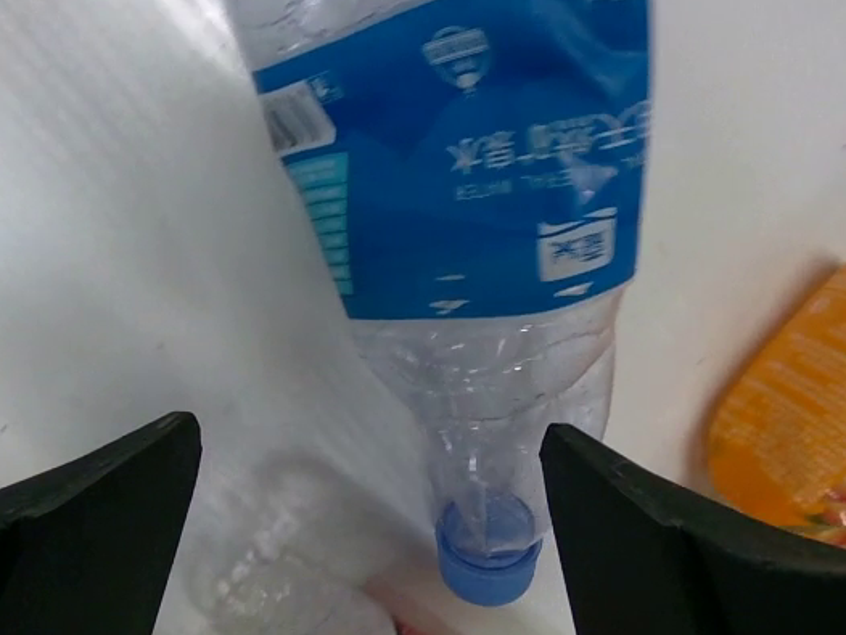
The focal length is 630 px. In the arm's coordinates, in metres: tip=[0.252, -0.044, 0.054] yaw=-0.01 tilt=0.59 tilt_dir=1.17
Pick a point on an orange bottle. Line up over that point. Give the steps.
Orange bottle: pixel (808, 430)
Spot straight below the gripper: (335, 370)
Gap right in the image ≈ 0.135 m
Gap up in the image ≈ -0.015 m
Image right, in the arm's axes = (cos(yaw), sin(yaw)) = (cos(-0.01), sin(-0.01)) = (1.000, -0.010)
Image up, in the arm's axes = (-sin(yaw), cos(yaw)) = (0.010, 1.000)
Move = gap right · image right + gap up · image up = 0.135 · (1.000, -0.010) + (-0.015) · (0.010, 1.000) = (0.135, -0.016) m
Goal = tip + move = (0.252, -0.044) + (0.135, -0.016) = (0.387, -0.060) m
Length of the move = √(0.135² + (-0.016)²) = 0.136 m
Lined up already (within 0.02 m)? 0.136 ≥ 0.02, so no
